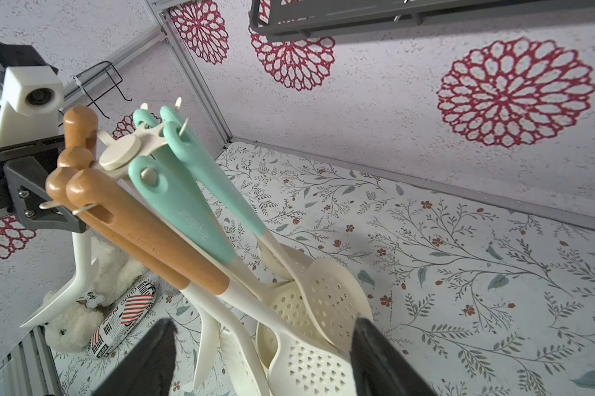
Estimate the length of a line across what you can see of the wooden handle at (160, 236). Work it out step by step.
Real span ≈ 12.7 cm
Edge pixels: (72, 177), (228, 283)
Span in the image = √((228 − 72)² + (283 − 177)²) = 189 px
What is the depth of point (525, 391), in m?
0.315
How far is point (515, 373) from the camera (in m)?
0.328
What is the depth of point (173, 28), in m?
0.757
